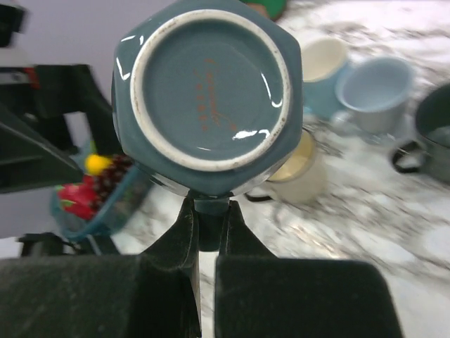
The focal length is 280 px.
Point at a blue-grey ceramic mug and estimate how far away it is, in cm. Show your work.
Pixel: (207, 81)
Opposite edges: (113, 106), (301, 106)
Span in the image = 301 - 113 = 188 px
Real span ≈ 6.5 cm
Depth = focal length * real span / span in the image = 280 * 6.5 / 188 = 9.7 cm
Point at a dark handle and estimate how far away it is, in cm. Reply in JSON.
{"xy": [411, 147], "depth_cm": 30.4}
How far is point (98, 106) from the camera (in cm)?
29.0
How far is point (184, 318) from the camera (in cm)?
6.2
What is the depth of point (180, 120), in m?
0.093
